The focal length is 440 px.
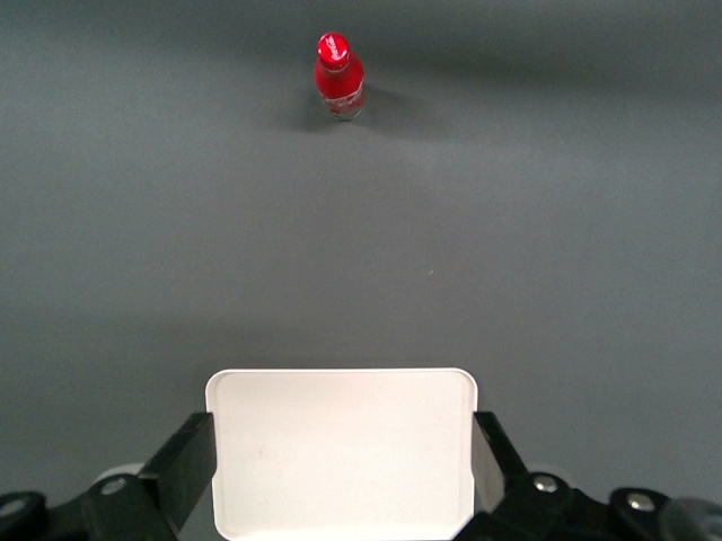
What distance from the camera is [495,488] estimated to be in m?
0.106

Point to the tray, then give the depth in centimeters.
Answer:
(341, 451), 61.2 centimeters

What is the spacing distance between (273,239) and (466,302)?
0.271m

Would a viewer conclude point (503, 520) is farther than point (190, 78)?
No

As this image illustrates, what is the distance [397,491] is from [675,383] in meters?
0.424

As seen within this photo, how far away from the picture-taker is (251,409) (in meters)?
0.600

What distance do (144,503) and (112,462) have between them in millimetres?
630

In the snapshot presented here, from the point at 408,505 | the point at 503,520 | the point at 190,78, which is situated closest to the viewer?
the point at 503,520

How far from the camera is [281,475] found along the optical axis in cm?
61.5

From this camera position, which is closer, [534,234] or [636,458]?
[534,234]

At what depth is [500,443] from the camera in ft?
0.368

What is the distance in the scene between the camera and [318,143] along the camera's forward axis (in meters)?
0.555

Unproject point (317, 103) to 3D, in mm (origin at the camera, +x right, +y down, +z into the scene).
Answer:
(-61, -213, 548)

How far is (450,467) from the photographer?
61.8 cm

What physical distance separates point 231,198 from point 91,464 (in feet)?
1.393

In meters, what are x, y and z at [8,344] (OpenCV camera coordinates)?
(-0.481, 0.099, 0.579)

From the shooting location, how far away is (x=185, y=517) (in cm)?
11.7

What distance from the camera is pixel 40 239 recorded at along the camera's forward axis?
0.562m
